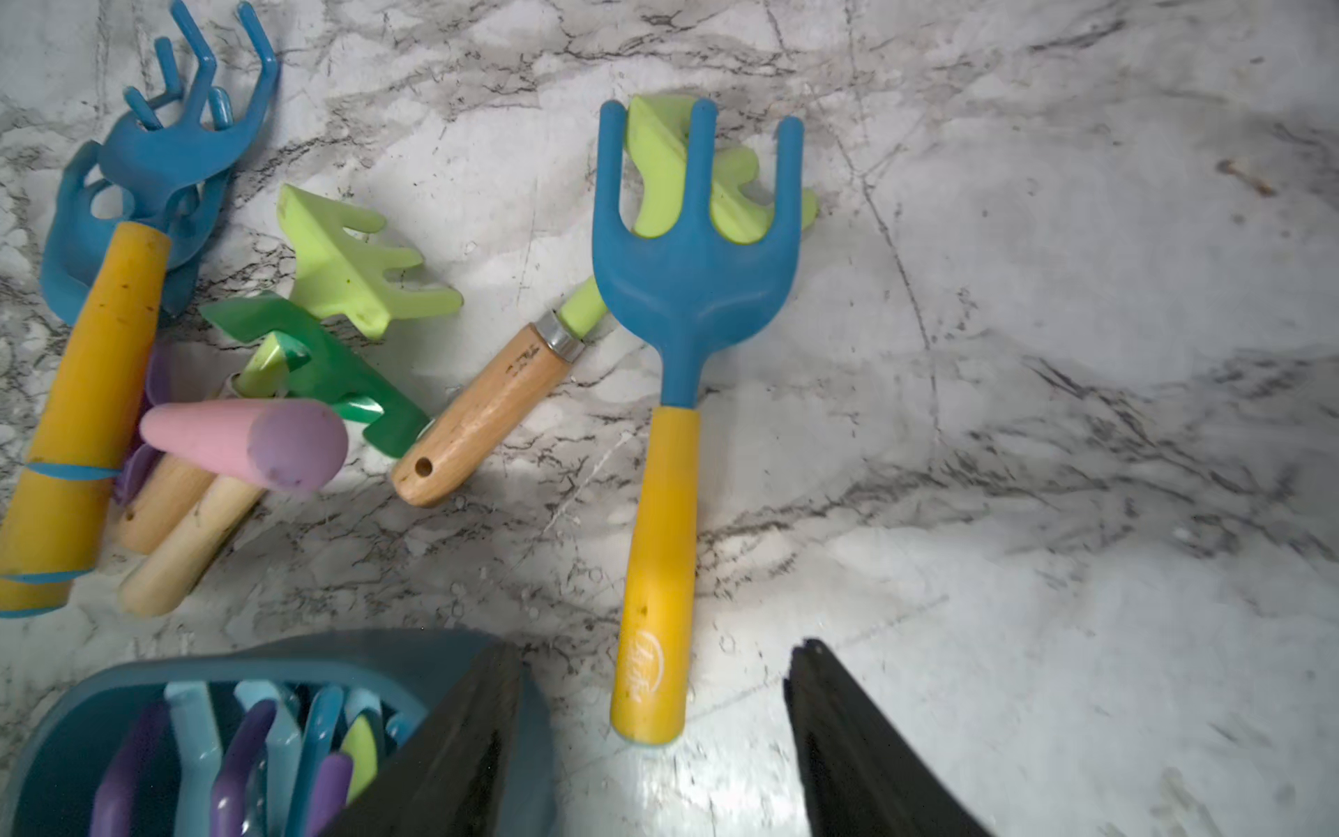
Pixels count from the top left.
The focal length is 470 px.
Question: Range to the yellow handle at (656, 544)?
Answer: Around 15.4 cm

Question: Before I do anything, I need to know how wide the yellow handle at (656, 544) is.
Answer: Around 2.3 cm

